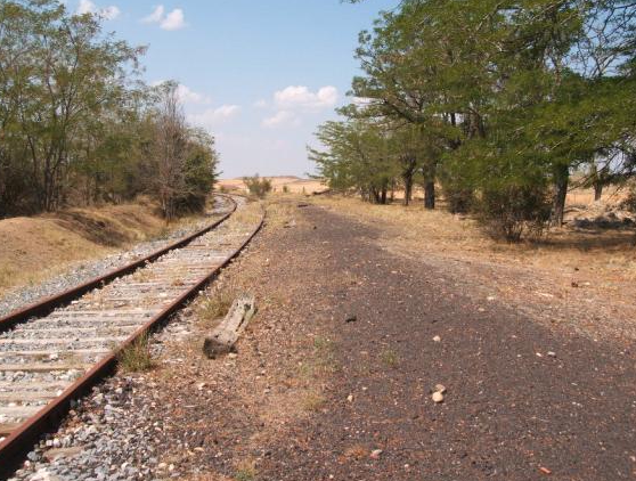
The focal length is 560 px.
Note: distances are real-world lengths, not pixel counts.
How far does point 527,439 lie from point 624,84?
10.2 meters

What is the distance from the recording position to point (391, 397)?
493 cm

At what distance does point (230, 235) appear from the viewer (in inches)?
767

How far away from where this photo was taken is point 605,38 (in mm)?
13817

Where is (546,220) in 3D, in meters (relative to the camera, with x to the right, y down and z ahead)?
(5.92, -0.52, 14.57)

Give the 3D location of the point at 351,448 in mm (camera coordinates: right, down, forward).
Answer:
(244, 1506, 4085)

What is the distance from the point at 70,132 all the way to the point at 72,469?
71.5ft

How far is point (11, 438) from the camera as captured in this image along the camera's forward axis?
403cm

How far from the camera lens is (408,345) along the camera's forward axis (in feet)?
20.3

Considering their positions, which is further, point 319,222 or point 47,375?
point 319,222

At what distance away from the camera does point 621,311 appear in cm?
766

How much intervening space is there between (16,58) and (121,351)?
19.1 m

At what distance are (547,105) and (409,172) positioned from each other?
911 inches

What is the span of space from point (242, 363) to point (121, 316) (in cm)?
282

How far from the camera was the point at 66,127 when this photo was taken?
2247 cm

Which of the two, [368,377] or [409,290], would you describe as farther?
[409,290]

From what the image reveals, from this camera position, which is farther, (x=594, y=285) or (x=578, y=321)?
(x=594, y=285)

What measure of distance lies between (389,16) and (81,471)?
630 inches

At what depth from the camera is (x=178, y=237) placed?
20.2m

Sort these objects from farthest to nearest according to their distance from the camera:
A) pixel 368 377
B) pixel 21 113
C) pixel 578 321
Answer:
pixel 21 113 → pixel 578 321 → pixel 368 377

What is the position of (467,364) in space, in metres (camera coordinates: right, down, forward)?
(1.48, 1.22, 5.55)

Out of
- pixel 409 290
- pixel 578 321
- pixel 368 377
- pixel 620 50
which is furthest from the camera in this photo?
pixel 620 50

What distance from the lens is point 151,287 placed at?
10.2 meters
